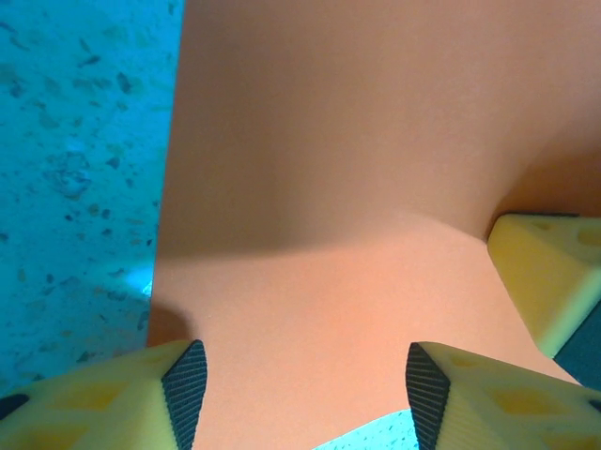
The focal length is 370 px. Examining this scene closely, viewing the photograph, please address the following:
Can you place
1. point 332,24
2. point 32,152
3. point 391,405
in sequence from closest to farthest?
point 32,152
point 332,24
point 391,405

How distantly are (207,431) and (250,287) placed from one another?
49mm

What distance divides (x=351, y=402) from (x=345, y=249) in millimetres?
76

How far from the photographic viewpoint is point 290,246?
10.4cm

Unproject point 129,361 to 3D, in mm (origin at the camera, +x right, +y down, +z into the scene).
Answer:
(-36, 29, 76)

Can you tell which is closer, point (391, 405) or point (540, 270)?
point (540, 270)

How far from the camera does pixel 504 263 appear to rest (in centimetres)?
11.6

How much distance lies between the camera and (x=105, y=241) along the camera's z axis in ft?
0.246

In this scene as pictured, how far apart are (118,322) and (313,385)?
0.254 feet

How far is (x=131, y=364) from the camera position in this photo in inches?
2.94

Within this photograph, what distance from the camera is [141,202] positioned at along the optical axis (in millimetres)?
77

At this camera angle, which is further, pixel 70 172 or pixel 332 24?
pixel 332 24

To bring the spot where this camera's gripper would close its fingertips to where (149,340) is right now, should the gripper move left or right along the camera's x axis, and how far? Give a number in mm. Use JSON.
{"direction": "left", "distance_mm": 38}

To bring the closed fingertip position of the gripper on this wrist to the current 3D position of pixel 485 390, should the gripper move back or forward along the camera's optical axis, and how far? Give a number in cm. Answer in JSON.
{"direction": "back", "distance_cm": 2.7}

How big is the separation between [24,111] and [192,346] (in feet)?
0.192

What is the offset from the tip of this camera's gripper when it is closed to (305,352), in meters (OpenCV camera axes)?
(0.001, 0.009, 0.031)

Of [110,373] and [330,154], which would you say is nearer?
[110,373]

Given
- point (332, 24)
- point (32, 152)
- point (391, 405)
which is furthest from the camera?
point (391, 405)

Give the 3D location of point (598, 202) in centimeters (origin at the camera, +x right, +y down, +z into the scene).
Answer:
(11.9, -0.9, 14.5)

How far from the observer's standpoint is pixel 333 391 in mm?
141

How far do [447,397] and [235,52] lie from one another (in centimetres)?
8.4

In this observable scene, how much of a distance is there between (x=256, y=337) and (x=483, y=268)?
93 mm

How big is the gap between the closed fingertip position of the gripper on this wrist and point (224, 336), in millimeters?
24

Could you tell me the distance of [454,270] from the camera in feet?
0.455

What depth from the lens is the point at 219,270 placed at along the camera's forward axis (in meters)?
0.093

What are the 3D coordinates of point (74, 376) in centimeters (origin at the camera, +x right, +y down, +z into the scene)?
(-4.4, 3.0, 7.0)

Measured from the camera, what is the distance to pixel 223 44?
0.075 meters
